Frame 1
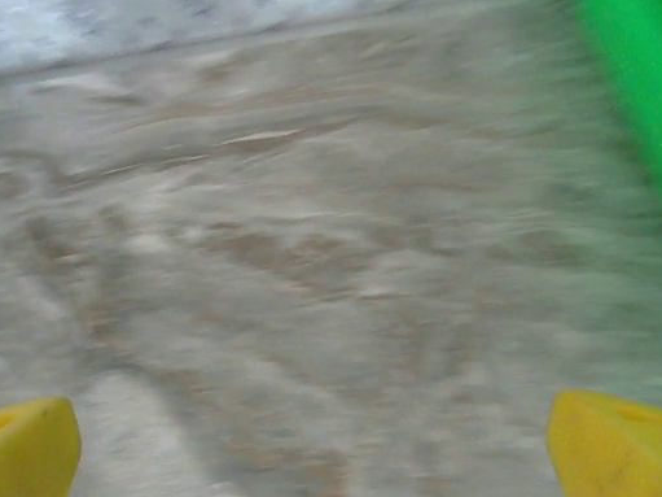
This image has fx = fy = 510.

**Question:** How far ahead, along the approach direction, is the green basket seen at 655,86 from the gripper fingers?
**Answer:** 15.7 centimetres

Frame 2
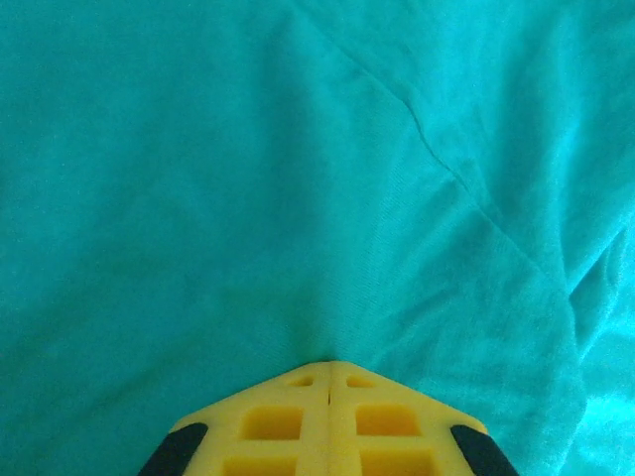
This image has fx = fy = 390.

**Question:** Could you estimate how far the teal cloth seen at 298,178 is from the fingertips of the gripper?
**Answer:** 4.9 centimetres

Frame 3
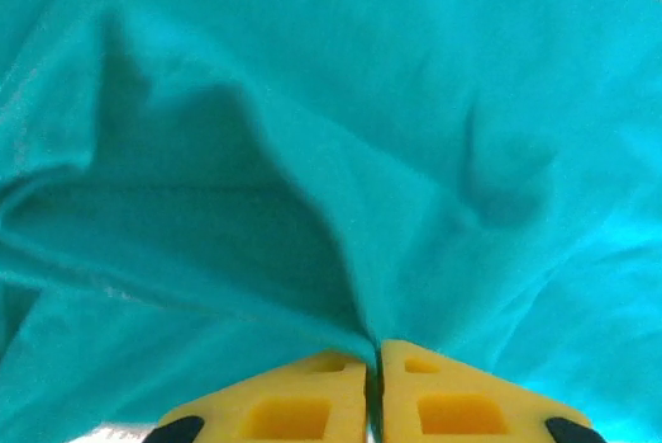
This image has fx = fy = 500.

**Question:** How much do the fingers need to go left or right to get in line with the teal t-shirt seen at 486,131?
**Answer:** right 4.2 centimetres

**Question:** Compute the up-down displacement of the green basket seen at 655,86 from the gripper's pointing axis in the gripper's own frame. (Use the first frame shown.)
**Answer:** up 3.4 centimetres

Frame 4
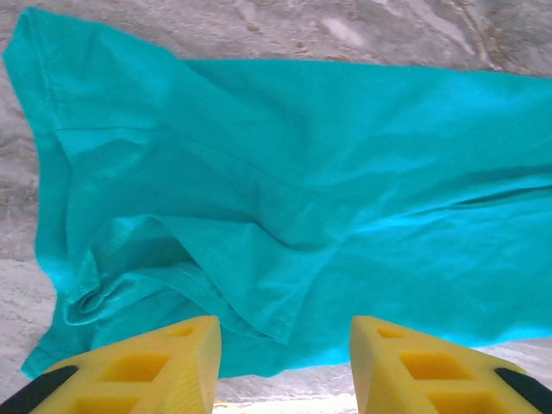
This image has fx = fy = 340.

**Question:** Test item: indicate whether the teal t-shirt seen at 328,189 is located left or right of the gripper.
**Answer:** right

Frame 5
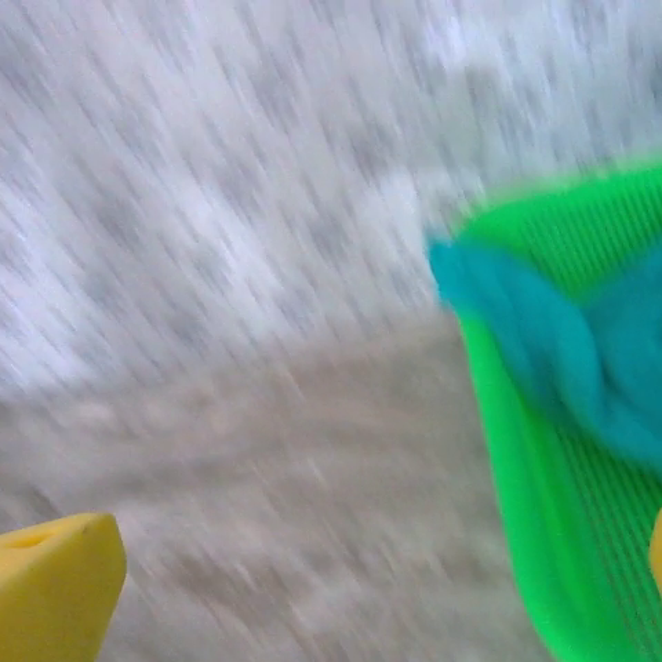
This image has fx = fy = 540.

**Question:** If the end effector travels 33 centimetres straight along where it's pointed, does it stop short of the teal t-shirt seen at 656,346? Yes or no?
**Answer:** no

